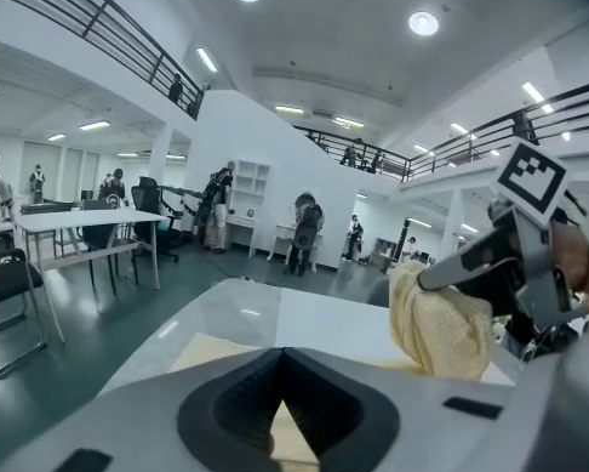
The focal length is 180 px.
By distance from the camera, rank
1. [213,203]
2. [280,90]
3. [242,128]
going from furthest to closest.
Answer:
1. [280,90]
2. [242,128]
3. [213,203]

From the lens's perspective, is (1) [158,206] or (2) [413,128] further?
(2) [413,128]

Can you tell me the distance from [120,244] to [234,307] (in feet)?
5.569

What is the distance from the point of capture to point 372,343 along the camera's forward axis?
0.412 metres

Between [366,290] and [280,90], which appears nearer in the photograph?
[366,290]

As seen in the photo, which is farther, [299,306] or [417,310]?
[299,306]

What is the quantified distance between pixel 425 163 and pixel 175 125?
6543 mm

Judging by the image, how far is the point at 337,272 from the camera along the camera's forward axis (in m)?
4.045

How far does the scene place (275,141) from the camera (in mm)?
3781

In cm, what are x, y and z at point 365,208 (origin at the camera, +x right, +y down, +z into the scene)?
(232.5, -93.7, 589.3)

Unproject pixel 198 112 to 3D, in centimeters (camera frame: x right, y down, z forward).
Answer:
(-232.9, -318.6, 384.7)

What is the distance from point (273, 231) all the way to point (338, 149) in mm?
3535

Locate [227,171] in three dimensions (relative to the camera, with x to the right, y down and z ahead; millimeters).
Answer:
(-1271, -1263, 3331)

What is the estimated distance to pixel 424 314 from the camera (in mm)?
175

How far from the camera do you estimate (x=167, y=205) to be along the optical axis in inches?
107.08

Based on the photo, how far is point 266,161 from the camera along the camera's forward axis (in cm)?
383.9

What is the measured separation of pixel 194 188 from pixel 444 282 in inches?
184.71

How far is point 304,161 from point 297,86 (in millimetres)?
4847

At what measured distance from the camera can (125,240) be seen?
139.6 cm

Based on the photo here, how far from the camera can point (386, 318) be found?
576 mm

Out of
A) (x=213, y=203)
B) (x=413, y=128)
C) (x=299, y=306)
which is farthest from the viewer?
(x=413, y=128)

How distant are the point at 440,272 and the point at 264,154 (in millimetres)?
4152

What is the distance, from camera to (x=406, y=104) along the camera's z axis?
524.8 cm
